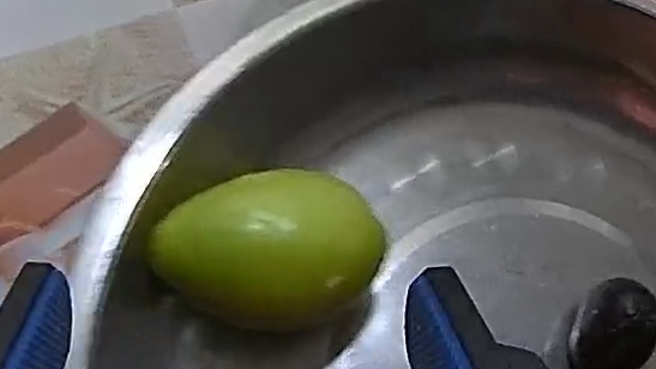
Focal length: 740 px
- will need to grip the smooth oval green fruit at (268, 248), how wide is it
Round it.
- Approximately 5 centimetres.
